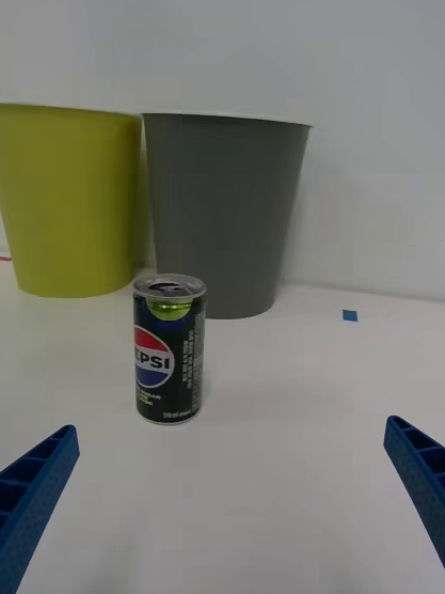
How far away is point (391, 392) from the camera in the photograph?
1.230ft

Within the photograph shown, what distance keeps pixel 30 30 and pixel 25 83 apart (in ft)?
0.23

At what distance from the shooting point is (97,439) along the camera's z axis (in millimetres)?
294

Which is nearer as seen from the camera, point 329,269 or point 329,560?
point 329,560

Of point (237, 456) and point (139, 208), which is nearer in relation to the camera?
point (237, 456)

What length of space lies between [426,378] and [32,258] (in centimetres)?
47.5

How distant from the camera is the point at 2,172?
0.49 metres

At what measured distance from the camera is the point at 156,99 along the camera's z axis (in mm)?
610

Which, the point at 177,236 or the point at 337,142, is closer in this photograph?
the point at 177,236

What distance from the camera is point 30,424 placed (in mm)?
305

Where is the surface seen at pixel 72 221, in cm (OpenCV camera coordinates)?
(-18.2, -9.1, 51.5)

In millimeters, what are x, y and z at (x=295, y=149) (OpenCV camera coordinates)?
(79, -160, 461)

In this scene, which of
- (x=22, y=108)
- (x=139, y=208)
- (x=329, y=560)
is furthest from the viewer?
(x=139, y=208)

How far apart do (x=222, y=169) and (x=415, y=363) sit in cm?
28.4

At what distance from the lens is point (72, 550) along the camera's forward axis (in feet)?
0.69

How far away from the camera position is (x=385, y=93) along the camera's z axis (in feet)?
1.80

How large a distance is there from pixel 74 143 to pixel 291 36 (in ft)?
1.03

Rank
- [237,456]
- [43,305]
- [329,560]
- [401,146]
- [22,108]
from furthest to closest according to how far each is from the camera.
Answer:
[401,146], [43,305], [22,108], [237,456], [329,560]

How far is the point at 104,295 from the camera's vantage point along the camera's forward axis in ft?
1.85

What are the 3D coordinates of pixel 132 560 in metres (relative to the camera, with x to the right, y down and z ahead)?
(-0.046, 0.135, 0.209)

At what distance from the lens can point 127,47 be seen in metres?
0.59

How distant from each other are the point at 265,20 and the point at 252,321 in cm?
38.9

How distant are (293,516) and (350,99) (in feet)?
1.70
